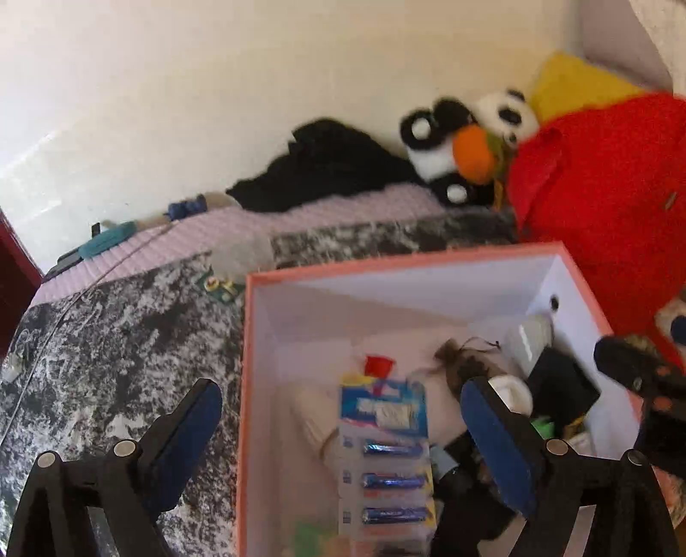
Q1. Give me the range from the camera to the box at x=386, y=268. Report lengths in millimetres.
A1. 272 millimetres.

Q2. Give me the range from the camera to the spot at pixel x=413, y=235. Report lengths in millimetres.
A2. 495 millimetres.

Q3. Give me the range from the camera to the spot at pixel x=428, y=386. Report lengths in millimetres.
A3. 307 millimetres.

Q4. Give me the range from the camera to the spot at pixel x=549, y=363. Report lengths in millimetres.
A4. 238 millimetres.

